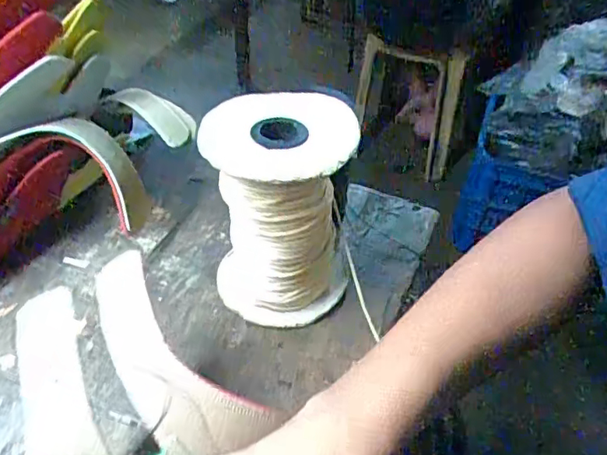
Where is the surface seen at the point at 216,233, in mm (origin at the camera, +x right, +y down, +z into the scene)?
(-76, 5, 488)

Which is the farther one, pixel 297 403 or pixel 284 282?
pixel 284 282

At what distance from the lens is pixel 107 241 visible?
0.47m

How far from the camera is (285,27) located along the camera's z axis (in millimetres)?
329

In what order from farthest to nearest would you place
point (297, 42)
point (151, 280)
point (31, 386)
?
point (151, 280), point (297, 42), point (31, 386)

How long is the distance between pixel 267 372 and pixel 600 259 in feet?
0.72

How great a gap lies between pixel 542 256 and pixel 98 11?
0.38m

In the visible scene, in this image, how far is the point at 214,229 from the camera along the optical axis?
19.33 inches

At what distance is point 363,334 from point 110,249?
0.22 metres

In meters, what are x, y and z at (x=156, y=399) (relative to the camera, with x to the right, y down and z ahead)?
(-0.079, 0.092, 0.300)

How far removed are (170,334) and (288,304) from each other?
0.287 feet

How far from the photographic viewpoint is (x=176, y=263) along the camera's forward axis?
0.46 metres

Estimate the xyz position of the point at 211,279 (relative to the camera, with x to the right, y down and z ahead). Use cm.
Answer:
(-7.4, 4.1, 44.7)

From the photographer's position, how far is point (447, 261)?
0.48 m

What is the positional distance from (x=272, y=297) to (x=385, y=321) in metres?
0.13

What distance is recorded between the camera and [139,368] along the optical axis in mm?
303

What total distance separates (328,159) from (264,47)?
9.7 cm

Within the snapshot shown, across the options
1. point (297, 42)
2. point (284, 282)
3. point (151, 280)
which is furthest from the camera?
point (151, 280)

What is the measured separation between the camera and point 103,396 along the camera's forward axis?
296 mm

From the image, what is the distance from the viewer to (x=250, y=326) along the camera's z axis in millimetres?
412

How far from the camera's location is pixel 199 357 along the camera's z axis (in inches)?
15.34

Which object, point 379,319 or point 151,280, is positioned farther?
point 379,319

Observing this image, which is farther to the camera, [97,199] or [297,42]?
[97,199]
